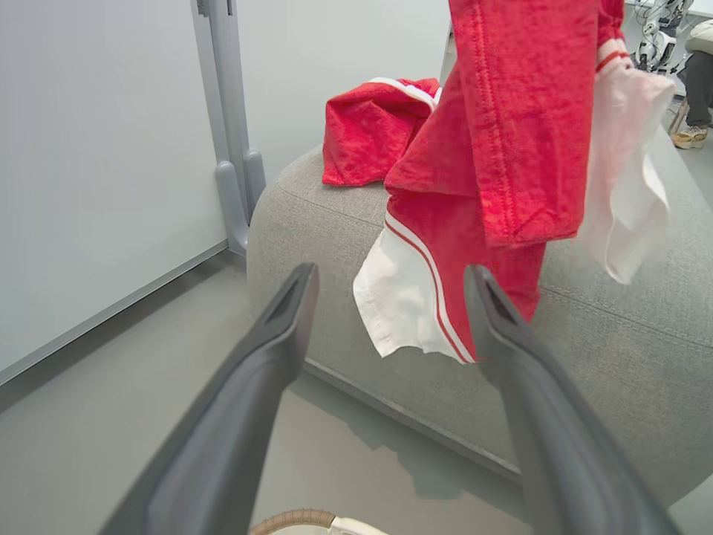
the spot at column 303, row 467 camera depth: 491 mm
measured depth of the spot at column 221, row 224: 727 mm
sensor-to-bunched garment seen at column 368, row 127 distance: 378 mm
